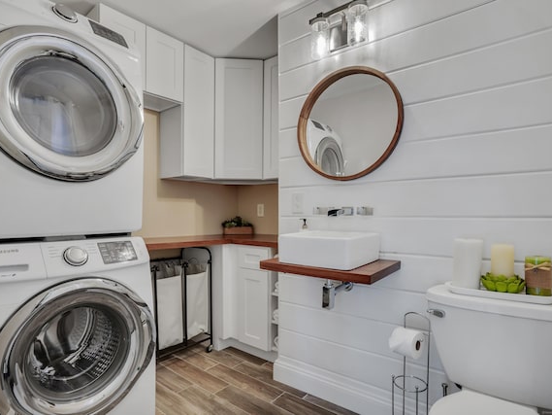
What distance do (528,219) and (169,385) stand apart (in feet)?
6.95

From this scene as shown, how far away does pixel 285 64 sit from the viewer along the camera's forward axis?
6.74ft

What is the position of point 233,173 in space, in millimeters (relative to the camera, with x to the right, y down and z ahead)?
(-358, -283, 2611)

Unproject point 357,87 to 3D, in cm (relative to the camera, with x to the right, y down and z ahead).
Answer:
(45, -67, 177)

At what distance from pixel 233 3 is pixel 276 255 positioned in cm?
167

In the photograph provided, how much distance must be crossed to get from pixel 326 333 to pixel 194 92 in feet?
6.50

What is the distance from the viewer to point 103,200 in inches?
55.1

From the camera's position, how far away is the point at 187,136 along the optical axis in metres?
2.41

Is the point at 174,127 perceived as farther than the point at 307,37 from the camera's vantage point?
Yes

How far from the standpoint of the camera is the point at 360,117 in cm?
177

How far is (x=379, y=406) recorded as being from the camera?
166 cm

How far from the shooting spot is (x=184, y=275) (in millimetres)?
2406

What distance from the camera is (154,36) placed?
85.4 inches

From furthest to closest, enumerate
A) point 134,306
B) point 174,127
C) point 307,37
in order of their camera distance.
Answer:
point 174,127, point 307,37, point 134,306

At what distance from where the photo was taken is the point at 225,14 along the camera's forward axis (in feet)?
6.68

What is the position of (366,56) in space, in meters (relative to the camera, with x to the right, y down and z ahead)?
(0.49, -0.82, 1.73)

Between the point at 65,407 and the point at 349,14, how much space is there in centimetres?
220

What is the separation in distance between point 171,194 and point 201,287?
2.73 ft

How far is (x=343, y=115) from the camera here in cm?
183

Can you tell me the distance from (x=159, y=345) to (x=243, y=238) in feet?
3.33

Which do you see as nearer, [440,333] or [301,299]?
[440,333]

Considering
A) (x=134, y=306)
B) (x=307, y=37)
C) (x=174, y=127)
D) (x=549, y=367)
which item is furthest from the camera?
(x=174, y=127)

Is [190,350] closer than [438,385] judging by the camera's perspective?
No
